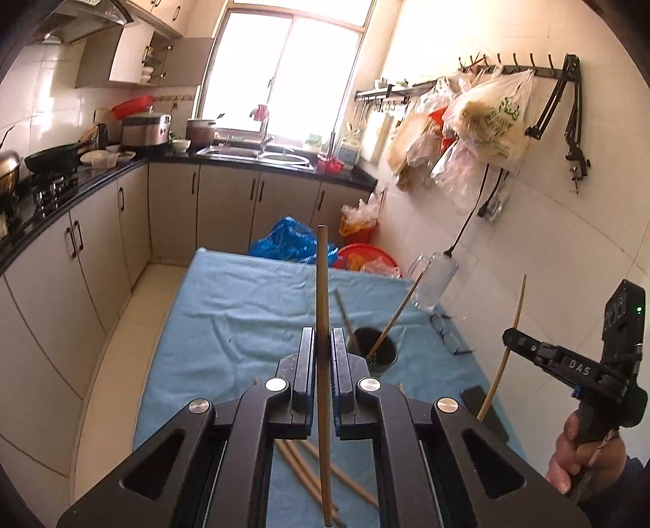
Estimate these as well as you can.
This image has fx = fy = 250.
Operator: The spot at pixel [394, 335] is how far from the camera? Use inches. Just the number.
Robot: 21.2
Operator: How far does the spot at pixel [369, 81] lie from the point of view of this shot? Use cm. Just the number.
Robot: 150.8
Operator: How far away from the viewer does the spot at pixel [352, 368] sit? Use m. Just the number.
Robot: 0.094
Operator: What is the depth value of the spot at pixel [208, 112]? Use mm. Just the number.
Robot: 1512
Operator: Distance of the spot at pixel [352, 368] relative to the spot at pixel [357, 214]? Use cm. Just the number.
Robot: 130.6
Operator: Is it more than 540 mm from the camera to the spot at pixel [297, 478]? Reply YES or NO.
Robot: NO
